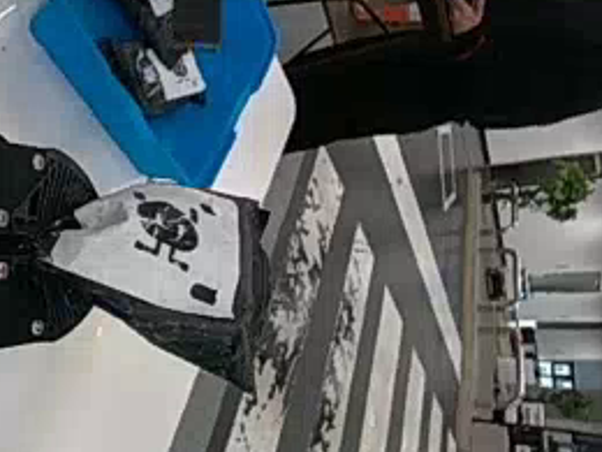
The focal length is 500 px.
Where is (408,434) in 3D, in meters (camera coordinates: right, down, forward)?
(0.893, 1.750, 4.243)

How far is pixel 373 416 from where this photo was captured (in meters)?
3.51

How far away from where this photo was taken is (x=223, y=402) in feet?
6.28

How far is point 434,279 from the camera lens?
18.124ft

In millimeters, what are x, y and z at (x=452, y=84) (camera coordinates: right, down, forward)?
(422, -397, 1465)

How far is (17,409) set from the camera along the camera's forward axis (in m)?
0.38

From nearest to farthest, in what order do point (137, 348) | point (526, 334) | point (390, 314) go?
point (137, 348), point (390, 314), point (526, 334)

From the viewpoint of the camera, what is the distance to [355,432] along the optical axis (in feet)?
10.35

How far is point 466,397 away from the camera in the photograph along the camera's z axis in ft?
21.42

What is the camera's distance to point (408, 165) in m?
4.93

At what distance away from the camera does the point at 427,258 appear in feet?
17.36

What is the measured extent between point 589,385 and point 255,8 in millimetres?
8465

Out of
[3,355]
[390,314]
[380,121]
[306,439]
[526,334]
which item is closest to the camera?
[3,355]

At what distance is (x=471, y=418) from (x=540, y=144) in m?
3.56

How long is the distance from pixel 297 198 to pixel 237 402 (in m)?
1.11

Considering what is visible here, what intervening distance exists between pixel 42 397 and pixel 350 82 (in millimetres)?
1346

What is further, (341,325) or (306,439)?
(341,325)

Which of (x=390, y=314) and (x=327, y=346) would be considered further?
(x=390, y=314)

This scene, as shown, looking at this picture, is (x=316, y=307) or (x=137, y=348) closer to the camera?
(x=137, y=348)

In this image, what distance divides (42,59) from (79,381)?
0.953 ft

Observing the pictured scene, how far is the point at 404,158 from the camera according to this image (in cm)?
477.1

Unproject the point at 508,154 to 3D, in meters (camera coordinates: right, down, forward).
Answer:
(2.619, -0.913, 6.673)

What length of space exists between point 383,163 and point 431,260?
5.734 feet
